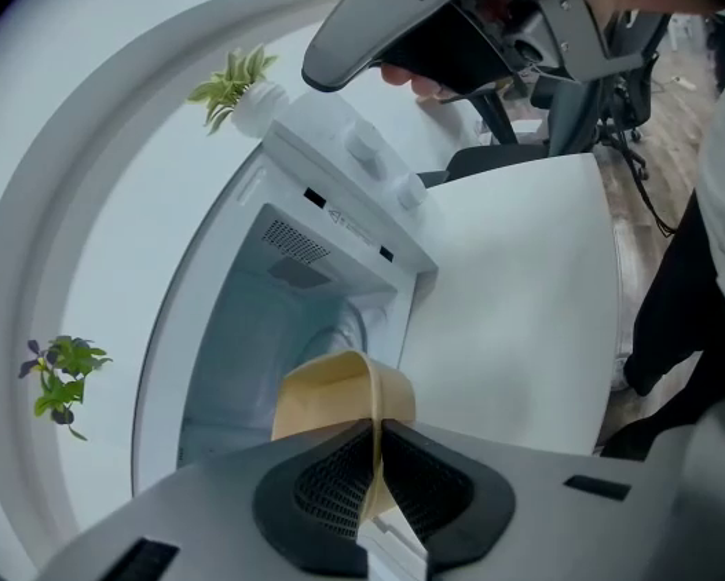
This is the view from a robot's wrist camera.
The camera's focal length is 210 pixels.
- Of the two, point column 395, row 309 and point column 396, row 197, which one is farther back?
- point column 395, row 309
- Of the two, point column 498, row 401 and point column 468, row 358, which one is farther back?
- point column 468, row 358
- Of the two, point column 379, row 277 and point column 310, row 274, which one is farther back?
- point column 310, row 274
- is the camera less than 120 mm away from point column 530, row 183
(Y/N)
- N
- Please estimate how far point column 395, row 309 lies from point column 498, row 401.
- 154 mm
- how far is point column 396, row 197 from point column 468, row 358 in real life
- 192 mm
- What distance is there between point column 310, row 274 and point column 530, row 183?
- 337 mm
